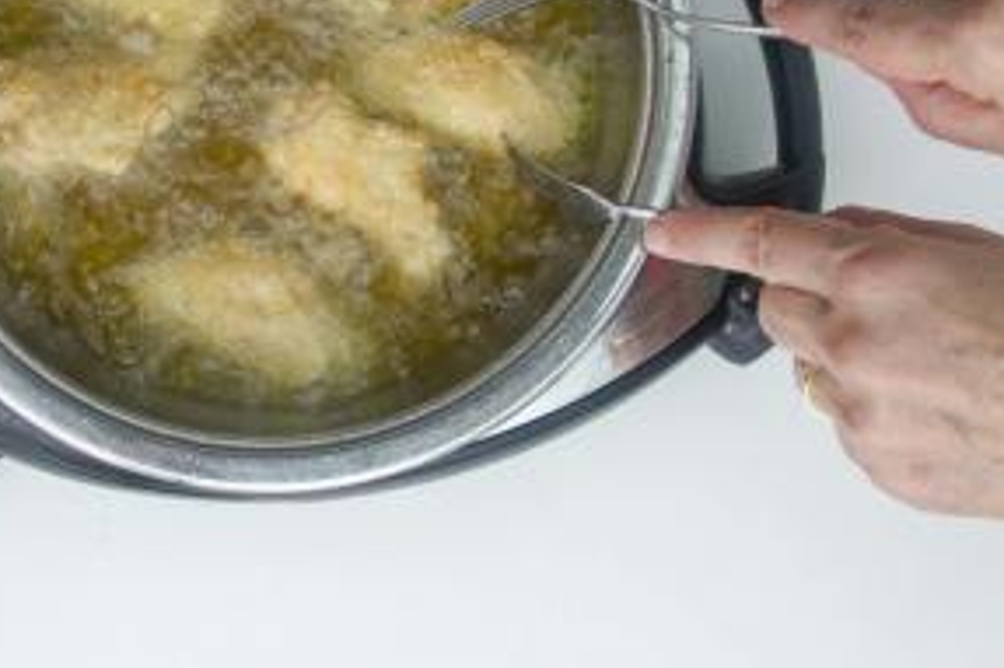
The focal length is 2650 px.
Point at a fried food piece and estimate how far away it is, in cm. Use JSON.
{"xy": [246, 313], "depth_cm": 82.0}
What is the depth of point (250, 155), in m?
0.836
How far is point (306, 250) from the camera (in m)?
0.835
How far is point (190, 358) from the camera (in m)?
0.825
